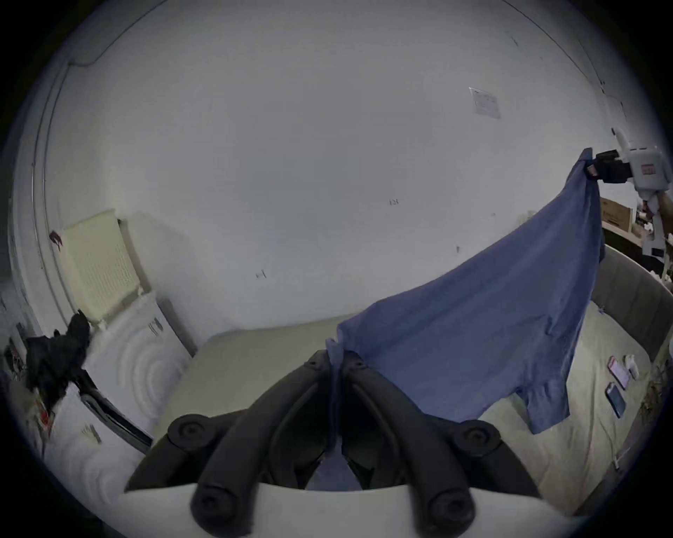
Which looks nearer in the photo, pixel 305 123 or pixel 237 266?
pixel 305 123

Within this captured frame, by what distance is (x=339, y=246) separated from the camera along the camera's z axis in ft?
2.761

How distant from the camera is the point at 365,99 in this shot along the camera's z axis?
0.605 meters

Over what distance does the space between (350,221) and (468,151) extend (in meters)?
0.693

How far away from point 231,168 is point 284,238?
14.76 inches

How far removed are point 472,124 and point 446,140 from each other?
0.217m

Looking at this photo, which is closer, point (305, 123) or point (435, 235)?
point (305, 123)

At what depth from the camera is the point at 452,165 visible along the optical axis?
736 mm

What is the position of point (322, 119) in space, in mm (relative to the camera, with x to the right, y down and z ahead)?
(-56, -587, 630)

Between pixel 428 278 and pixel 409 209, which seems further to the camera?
pixel 428 278

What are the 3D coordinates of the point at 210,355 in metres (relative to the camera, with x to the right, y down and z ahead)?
(-0.597, 0.404, 0.760)

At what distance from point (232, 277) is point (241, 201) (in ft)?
1.158

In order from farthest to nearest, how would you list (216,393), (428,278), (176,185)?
1. (428,278)
2. (176,185)
3. (216,393)

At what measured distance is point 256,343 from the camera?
826 millimetres

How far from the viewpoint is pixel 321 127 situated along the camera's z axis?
2.112 feet

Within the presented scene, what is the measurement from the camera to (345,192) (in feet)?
2.480

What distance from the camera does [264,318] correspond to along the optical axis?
37.23 inches

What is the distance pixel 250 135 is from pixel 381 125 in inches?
20.59

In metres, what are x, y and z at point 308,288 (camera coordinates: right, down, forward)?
(-0.132, 0.084, 0.902)

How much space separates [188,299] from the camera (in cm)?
87.9

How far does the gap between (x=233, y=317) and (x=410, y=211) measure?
3.304 ft

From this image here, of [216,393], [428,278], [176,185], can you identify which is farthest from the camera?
[428,278]

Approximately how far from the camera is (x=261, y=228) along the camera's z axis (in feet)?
2.559
